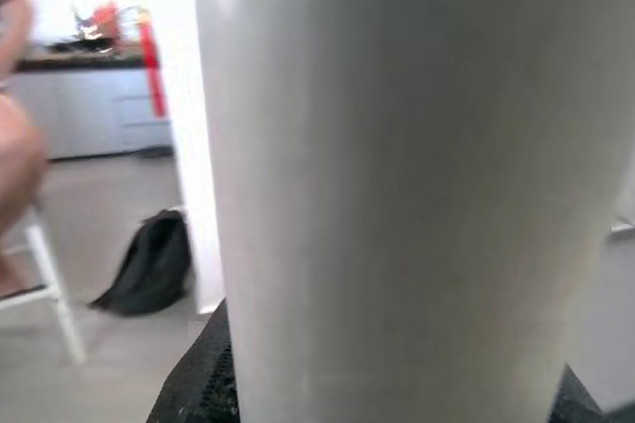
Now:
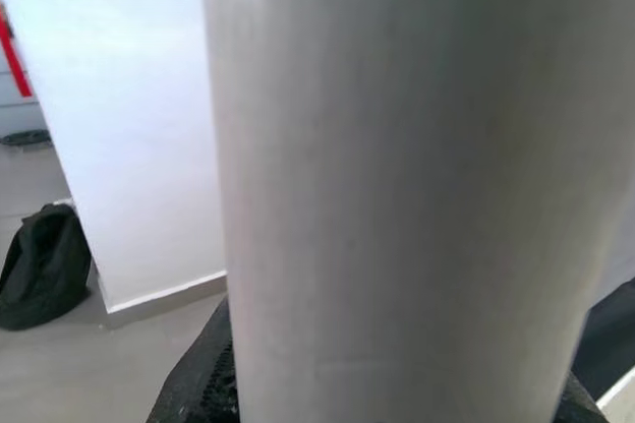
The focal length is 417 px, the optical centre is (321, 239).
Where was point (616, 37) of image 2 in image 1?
out of view
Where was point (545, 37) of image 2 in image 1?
out of view
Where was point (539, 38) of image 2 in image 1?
out of view
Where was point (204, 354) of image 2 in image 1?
on the gripper
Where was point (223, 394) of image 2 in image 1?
on the gripper
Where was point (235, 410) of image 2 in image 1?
on the gripper
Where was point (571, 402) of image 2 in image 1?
on the gripper
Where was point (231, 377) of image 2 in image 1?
on the gripper
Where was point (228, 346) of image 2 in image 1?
on the gripper
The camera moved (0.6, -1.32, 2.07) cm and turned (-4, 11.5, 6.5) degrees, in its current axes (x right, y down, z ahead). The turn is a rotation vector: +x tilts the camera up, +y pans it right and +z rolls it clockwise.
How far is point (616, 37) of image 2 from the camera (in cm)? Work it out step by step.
Match in image 1: out of view, so can't triangulate
Estimated depth ~ 5.3 cm
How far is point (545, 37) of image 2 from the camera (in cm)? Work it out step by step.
Match in image 1: out of view, so can't triangulate
Estimated depth ~ 5.1 cm
